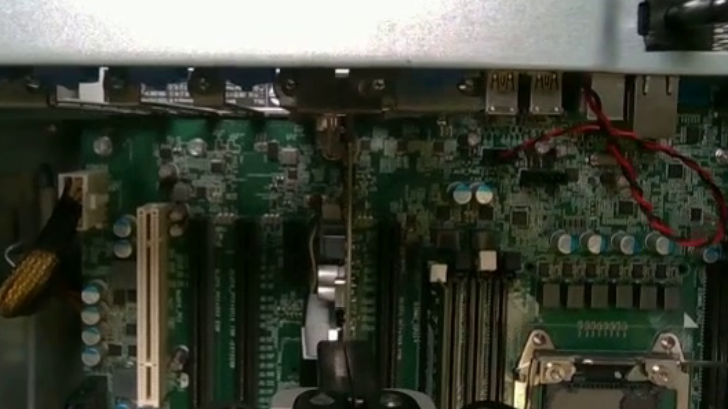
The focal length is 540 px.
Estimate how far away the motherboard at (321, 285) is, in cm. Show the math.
Actual size ≈ 27.8 cm
Edges: (84, 285), (725, 285)
Size in the image = 725 − 84 = 641 px
Distance = focal length × actual size / size in the image = 540 × 27.8 / 641 = 23.4 cm
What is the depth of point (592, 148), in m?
0.233
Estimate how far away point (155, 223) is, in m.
0.225
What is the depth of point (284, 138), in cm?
23.7
